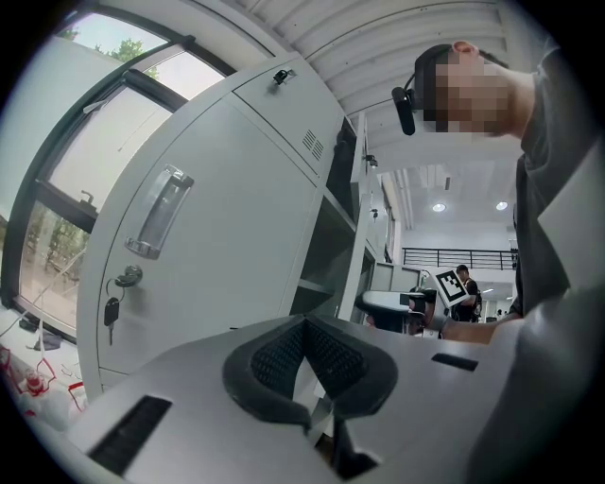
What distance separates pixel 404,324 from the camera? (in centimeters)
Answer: About 20.6 cm.
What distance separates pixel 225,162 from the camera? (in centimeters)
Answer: About 17.8 cm.
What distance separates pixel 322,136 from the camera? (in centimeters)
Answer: About 35.8 cm.
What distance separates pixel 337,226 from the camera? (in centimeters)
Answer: About 48.9 cm.
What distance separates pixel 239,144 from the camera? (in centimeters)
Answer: About 19.1 cm.
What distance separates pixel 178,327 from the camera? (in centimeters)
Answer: About 13.1 cm.
